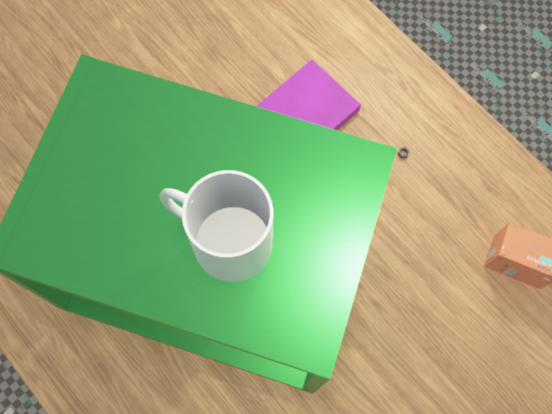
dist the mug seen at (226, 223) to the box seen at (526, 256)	470 mm.
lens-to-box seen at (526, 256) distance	968 mm.
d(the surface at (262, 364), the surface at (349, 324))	144 mm.
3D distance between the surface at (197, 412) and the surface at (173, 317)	301 mm.
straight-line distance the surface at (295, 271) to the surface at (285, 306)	40 mm.
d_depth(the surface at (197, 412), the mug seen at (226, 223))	215 mm.
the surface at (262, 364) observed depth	970 mm.
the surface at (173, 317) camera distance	720 mm.
